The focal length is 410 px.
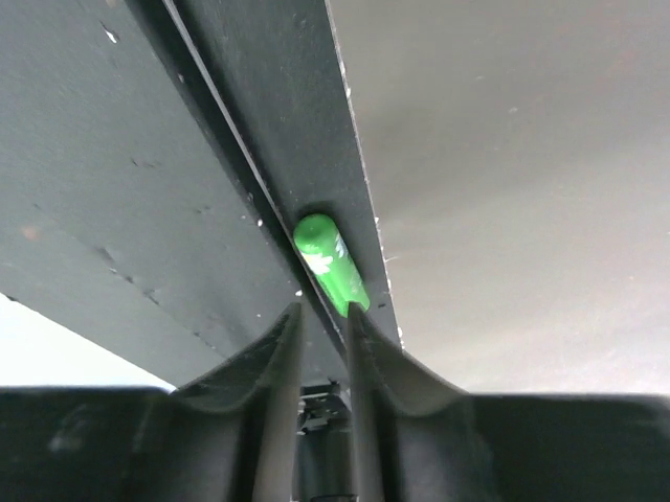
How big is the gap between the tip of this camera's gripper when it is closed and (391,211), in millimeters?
44

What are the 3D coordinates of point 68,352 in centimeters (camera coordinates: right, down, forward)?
(-15.1, 5.6, 23.0)

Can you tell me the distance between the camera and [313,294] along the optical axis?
20.5 cm

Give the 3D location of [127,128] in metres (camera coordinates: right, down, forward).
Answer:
(-0.057, -0.035, 0.112)

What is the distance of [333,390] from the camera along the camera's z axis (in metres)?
0.31

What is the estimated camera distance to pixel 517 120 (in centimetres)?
12.1

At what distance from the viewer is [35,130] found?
0.11 meters

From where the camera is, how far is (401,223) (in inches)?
6.23

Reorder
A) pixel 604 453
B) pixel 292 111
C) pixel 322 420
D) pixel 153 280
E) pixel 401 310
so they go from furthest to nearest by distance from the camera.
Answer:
pixel 322 420
pixel 401 310
pixel 153 280
pixel 292 111
pixel 604 453

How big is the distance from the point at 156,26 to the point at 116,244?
0.266 ft

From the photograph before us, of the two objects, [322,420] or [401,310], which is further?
[322,420]

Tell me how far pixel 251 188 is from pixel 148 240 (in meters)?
0.04

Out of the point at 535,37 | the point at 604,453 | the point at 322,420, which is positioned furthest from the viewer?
the point at 322,420

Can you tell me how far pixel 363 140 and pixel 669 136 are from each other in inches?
3.90

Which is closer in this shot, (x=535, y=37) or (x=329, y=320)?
(x=535, y=37)

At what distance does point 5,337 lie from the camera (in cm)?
20.9

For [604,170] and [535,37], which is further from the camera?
[604,170]

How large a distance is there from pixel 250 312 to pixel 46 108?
122 mm

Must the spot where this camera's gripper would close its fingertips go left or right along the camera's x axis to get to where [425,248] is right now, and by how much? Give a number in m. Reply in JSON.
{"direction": "right", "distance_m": 0.042}

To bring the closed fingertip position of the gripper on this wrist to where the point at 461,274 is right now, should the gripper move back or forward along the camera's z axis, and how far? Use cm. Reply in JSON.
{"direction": "forward", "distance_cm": 4.3}

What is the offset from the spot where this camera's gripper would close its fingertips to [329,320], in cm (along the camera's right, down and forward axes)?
(0.1, 1.7, 8.0)

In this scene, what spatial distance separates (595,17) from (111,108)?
0.12 metres

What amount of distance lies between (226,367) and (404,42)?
3.43 inches

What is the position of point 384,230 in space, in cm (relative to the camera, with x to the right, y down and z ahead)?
(2.0, -0.9, 16.2)

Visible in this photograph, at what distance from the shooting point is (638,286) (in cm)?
21.3

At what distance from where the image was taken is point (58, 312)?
183mm

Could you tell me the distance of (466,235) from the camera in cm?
16.7
